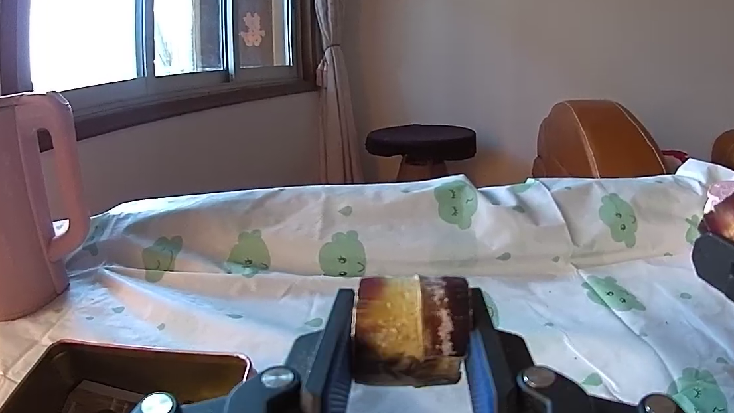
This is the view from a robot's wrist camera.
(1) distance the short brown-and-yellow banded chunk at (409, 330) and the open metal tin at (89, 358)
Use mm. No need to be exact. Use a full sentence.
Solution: The distance from the short brown-and-yellow banded chunk to the open metal tin is 230 millimeters.
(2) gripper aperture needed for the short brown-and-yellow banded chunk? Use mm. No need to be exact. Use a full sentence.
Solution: The short brown-and-yellow banded chunk is roughly 29 millimeters across.
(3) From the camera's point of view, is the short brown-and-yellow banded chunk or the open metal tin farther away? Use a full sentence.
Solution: In terms of distance to the camera, between the open metal tin and the short brown-and-yellow banded chunk the larger belongs to the open metal tin.
